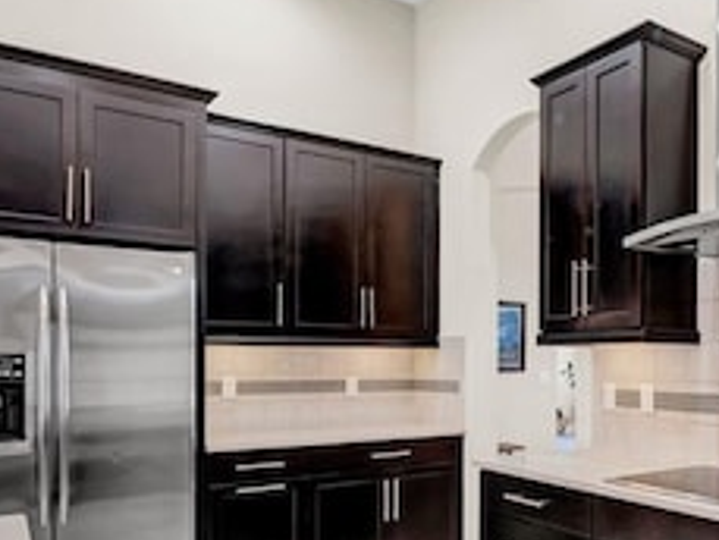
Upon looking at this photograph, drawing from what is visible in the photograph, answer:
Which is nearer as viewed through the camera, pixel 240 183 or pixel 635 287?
pixel 635 287

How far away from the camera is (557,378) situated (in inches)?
140

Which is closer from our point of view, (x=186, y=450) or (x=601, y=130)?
(x=601, y=130)

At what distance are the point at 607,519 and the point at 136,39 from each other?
3.58 m

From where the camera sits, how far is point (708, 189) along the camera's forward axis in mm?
2793

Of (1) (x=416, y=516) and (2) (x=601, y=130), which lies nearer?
(2) (x=601, y=130)

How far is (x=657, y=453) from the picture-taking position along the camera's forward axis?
281 cm

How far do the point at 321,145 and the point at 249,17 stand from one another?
3.10 ft

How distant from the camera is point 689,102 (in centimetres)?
283

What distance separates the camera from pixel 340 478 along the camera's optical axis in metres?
3.92

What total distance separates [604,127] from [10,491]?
2858 mm

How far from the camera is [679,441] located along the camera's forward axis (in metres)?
2.76

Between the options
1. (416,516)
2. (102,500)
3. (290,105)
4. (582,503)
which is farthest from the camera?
(290,105)

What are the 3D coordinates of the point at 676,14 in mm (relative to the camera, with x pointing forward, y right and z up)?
(3087, 1410, 1108)

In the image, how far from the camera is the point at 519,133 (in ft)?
14.5

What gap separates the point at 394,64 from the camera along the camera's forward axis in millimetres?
5153

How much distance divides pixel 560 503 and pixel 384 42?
11.7ft

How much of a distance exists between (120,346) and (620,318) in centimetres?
222

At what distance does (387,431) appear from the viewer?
4.26 meters

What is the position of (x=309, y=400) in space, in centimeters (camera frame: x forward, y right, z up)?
(458, -24, -83)

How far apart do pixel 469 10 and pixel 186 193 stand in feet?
6.81

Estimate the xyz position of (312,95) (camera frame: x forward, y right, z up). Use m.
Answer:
(4.90, -0.19, 1.03)

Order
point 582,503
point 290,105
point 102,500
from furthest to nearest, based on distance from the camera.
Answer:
1. point 290,105
2. point 102,500
3. point 582,503
